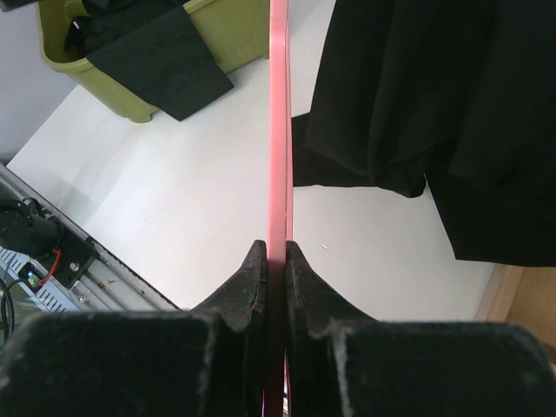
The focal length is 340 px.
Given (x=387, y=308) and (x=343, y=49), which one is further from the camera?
(x=387, y=308)

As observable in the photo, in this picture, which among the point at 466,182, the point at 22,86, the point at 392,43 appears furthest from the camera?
the point at 22,86

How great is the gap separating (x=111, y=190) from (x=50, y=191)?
13.9cm

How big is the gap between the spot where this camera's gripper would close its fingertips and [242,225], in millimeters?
354

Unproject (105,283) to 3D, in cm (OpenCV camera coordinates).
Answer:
(-27.1, 11.6, 52.0)

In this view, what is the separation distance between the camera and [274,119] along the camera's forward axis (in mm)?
131

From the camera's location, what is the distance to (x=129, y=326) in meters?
0.034

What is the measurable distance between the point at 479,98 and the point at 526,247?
0.200m

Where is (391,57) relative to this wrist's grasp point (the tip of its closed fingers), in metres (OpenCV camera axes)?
(0.077, -0.120, 0.081)

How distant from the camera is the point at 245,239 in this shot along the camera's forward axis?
49.0 centimetres

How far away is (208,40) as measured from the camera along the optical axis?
0.517m

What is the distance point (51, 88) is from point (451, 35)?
833mm

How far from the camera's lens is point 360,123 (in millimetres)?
333

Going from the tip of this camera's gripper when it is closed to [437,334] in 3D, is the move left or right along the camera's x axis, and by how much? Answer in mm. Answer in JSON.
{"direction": "right", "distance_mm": 17}

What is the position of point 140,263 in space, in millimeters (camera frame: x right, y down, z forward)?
(-215, 85, 518)

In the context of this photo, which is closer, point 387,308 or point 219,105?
point 387,308

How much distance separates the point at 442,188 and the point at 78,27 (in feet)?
2.052

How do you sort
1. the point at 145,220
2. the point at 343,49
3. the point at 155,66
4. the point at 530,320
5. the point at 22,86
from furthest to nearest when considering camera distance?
1. the point at 22,86
2. the point at 145,220
3. the point at 155,66
4. the point at 530,320
5. the point at 343,49

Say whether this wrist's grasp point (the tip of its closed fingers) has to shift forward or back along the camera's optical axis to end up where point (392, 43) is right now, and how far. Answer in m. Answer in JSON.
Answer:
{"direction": "forward", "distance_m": 0.072}

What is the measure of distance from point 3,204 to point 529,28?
59.2 cm

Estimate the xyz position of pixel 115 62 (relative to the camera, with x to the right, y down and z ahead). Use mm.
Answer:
(-233, -205, 474)

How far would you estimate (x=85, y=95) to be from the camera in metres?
0.708

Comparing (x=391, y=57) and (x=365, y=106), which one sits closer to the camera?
(x=391, y=57)

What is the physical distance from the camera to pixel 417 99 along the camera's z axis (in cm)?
26.3

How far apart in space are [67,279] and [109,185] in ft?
0.554

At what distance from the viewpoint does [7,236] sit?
0.475 m

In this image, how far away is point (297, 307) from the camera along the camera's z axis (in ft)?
0.259
